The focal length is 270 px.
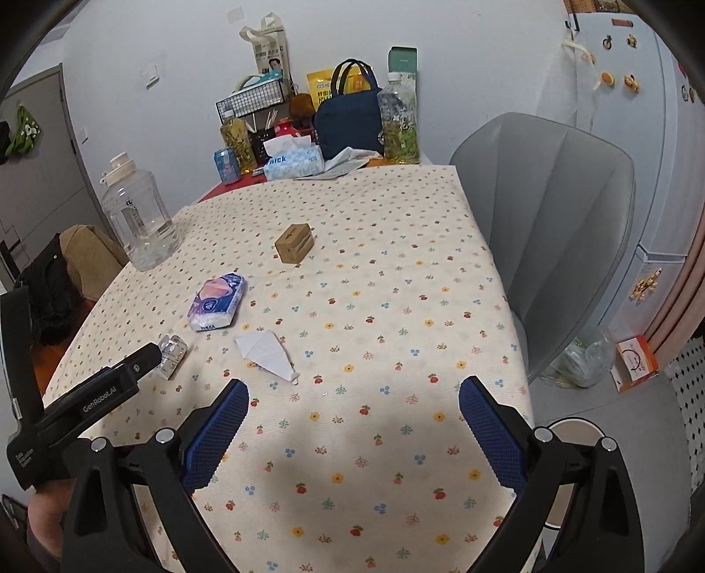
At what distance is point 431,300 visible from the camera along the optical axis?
25.4cm

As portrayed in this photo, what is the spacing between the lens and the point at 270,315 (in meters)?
0.270

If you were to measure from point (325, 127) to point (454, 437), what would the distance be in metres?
0.718

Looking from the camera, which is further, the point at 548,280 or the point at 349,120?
the point at 349,120

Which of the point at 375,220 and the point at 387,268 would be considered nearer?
the point at 387,268

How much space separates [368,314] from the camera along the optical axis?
25.3cm

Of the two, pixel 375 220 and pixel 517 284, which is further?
pixel 517 284

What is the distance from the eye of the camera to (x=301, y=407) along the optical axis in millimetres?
194

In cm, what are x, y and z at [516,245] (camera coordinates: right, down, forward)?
(39.1, -13.4, 55.1)

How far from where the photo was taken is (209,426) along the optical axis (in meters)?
0.074

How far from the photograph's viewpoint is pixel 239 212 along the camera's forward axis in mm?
502

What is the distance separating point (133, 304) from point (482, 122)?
46.85 inches

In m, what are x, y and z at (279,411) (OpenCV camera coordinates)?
(-0.056, 0.085, 0.193)

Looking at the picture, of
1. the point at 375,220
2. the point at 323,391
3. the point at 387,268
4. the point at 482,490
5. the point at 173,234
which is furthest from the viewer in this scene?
the point at 173,234

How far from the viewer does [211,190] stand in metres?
0.727

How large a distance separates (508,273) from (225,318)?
2.061 ft

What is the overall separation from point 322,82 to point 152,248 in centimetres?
68.6

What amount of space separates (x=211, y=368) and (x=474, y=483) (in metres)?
0.240

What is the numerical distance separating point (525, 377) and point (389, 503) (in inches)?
5.61

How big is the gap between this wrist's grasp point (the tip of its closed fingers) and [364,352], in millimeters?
94

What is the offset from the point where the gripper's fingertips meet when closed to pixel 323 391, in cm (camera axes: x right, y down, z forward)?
(-2.4, 3.3, 7.3)

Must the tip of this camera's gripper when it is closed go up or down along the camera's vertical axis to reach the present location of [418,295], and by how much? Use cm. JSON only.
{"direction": "up", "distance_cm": 4.3}

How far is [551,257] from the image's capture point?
0.452m

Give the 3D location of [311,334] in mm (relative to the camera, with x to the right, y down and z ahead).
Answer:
(-37, 29, 245)

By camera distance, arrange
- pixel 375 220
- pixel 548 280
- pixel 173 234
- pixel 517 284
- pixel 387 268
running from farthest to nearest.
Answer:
pixel 517 284, pixel 548 280, pixel 173 234, pixel 375 220, pixel 387 268

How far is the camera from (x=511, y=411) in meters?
0.078

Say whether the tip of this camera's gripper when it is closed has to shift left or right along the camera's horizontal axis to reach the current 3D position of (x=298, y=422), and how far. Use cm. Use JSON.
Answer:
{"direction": "left", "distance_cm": 4.1}
